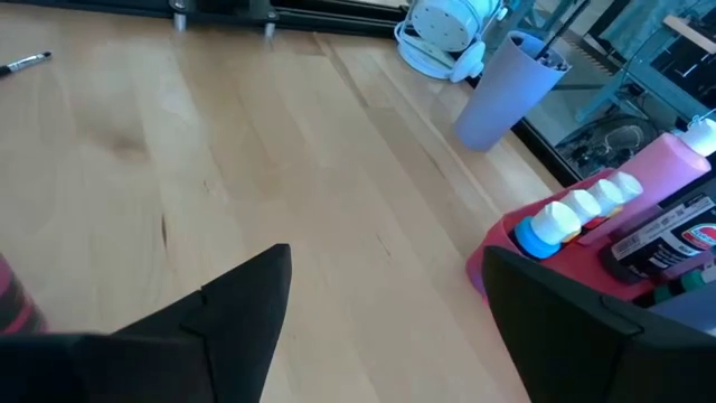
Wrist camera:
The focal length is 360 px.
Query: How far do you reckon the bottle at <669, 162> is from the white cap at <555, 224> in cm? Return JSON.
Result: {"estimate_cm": 17.2}
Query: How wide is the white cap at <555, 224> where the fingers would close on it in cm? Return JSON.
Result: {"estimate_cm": 3.2}
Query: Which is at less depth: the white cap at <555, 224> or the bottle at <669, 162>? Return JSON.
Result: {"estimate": "white cap"}
